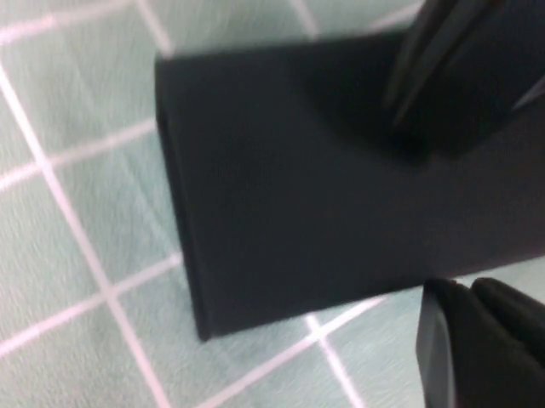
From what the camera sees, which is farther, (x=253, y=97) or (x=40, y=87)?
(x=40, y=87)

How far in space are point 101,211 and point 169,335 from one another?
1.76 inches

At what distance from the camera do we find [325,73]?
108 mm

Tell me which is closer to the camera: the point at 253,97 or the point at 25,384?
the point at 253,97

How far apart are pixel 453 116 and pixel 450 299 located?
36mm

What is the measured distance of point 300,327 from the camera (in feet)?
0.544

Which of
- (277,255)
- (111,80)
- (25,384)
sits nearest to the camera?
(277,255)

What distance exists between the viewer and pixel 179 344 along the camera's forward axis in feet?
0.519

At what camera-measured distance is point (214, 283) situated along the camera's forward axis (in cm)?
10.2

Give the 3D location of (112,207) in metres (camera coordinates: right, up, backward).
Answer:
(-0.050, 0.001, -0.165)

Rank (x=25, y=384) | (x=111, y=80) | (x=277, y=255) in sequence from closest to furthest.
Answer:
(x=277, y=255) < (x=25, y=384) < (x=111, y=80)

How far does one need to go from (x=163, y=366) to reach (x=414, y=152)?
0.320 feet

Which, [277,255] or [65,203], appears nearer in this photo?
[277,255]

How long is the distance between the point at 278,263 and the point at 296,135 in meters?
0.027

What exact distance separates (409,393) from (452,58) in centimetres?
10.9

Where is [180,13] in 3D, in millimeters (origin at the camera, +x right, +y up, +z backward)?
(-32, 72, -188)

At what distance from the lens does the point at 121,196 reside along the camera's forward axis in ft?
0.545

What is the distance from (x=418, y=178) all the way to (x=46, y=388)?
0.119 m

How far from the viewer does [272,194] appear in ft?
0.348

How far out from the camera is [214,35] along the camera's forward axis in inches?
7.46

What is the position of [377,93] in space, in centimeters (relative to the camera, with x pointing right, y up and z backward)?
(2.3, 2.5, -11.0)

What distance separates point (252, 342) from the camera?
16.2cm

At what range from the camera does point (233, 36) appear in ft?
0.627
